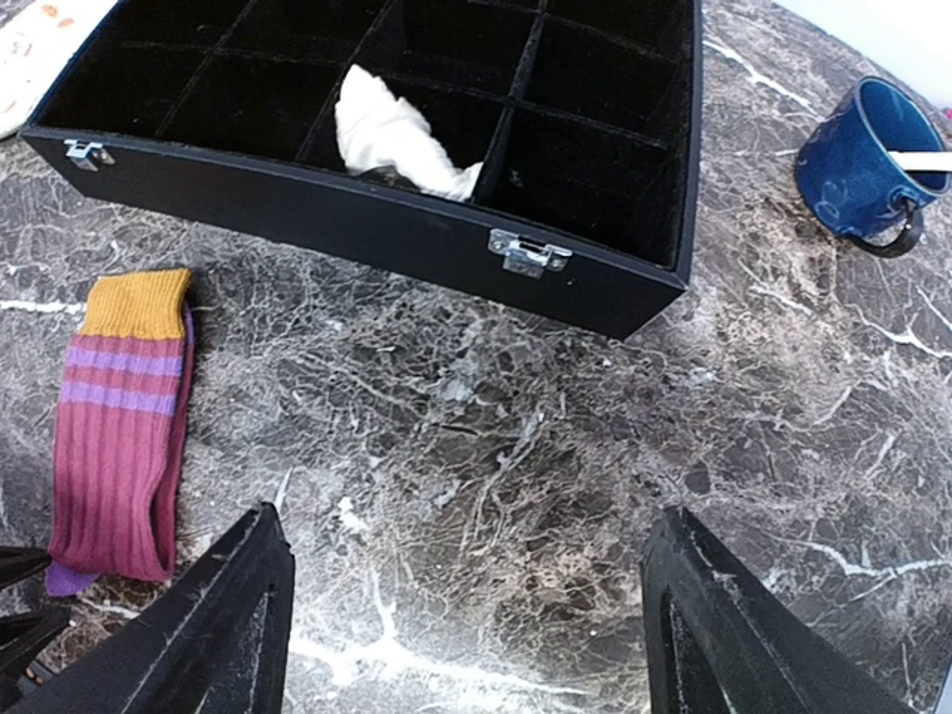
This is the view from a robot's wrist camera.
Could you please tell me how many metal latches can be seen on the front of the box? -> There are two metal latches on the front of the box.
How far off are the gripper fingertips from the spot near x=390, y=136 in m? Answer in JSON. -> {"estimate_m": 0.206}
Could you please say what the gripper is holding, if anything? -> Nothing; its jaws are empty.
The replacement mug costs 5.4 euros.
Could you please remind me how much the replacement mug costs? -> 5.4 euros
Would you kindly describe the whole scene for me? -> A black box divided into compartments sits on a dark marbled surface, with a crumpled white item inside it. A folded maroon sock with a mustard cuff and purple stripes lies to the left, and a blue mug with something white sticking out of it is at the upper right. The dark jaws of a gripper are visible along the bottom.
